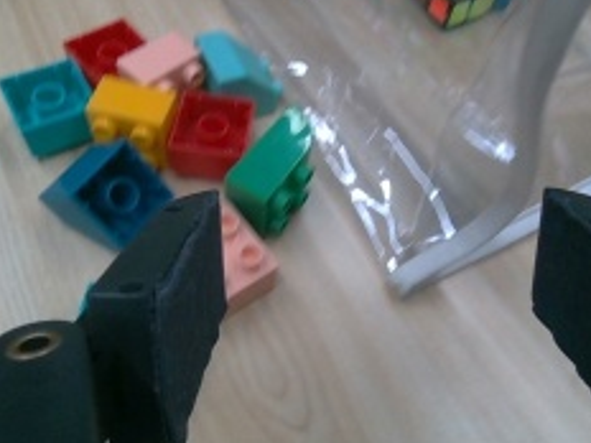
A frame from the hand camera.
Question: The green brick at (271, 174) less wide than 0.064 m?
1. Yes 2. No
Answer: 1

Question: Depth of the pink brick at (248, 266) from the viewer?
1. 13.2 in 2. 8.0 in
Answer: 2

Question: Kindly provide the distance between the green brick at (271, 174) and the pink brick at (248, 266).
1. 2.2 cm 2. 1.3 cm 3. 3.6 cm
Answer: 3

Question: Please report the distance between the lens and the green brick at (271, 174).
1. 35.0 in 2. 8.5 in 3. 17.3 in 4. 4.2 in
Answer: 2

